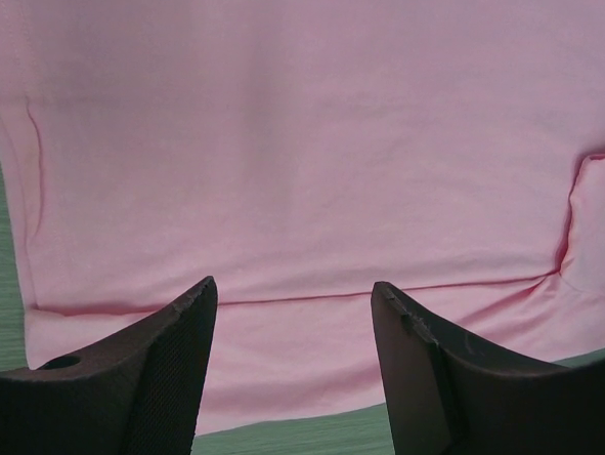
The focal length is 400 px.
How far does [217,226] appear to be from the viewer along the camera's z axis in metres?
0.251

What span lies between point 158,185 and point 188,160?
0.076ft

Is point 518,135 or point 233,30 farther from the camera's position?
point 518,135

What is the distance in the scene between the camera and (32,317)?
0.758 ft

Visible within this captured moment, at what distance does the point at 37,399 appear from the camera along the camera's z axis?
0.151ft

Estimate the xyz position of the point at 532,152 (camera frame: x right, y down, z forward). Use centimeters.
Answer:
(17.3, -5.6, 29.9)

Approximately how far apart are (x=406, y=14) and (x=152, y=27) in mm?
146

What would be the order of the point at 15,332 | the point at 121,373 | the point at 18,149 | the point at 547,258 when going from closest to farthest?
the point at 121,373 → the point at 18,149 → the point at 15,332 → the point at 547,258

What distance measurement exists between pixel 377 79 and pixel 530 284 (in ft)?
0.750

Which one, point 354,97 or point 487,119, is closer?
point 354,97

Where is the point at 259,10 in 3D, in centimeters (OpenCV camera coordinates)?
(-2.3, -11.7, 21.8)

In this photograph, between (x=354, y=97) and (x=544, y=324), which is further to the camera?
(x=544, y=324)

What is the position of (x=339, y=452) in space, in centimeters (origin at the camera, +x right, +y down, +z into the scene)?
(3.3, 20.0, 35.0)

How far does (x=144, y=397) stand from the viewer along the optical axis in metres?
0.077

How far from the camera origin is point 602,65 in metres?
0.291

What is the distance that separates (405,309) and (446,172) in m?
0.199

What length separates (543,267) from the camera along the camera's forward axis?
343 millimetres

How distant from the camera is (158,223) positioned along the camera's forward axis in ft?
0.786

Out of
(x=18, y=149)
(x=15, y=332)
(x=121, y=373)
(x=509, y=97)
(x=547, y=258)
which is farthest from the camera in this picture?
(x=547, y=258)

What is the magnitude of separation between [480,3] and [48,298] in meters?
0.319

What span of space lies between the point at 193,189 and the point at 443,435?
197mm

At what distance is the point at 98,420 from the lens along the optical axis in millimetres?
60

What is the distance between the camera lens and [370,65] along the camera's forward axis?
0.802 feet
